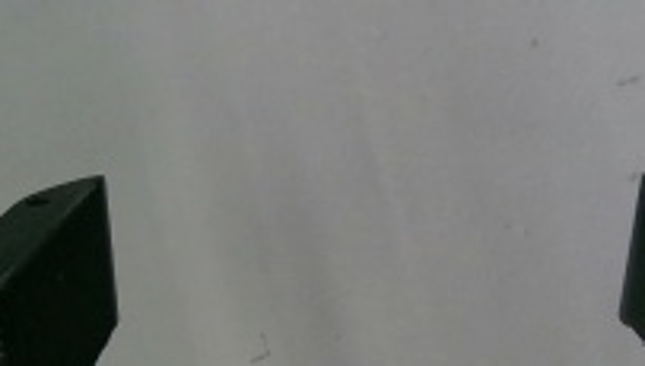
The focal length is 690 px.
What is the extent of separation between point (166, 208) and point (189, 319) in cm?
3.1

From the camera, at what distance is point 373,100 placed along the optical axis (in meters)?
0.19

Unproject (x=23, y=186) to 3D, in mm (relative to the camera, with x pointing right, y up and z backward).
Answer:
(-82, -1, -188)

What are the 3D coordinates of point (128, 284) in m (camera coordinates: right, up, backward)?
(-0.053, -0.028, -0.190)

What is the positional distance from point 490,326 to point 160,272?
93 millimetres

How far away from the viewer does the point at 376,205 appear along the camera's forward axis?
19.3 centimetres

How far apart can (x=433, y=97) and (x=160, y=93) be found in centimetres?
7.6

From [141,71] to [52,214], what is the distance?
0.362 ft

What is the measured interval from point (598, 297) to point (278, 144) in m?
0.10

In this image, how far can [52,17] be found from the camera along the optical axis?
0.617 feet

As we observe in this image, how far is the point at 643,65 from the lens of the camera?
19.7 cm

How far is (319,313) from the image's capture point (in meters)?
0.19

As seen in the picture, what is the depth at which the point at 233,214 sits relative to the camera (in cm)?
19.1

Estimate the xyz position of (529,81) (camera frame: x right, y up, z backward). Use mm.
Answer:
(58, 29, -195)

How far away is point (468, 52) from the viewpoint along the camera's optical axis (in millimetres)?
194

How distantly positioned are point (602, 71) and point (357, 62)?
7.0 centimetres

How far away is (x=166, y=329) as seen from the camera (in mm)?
190

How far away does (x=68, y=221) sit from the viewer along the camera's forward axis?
0.09 m
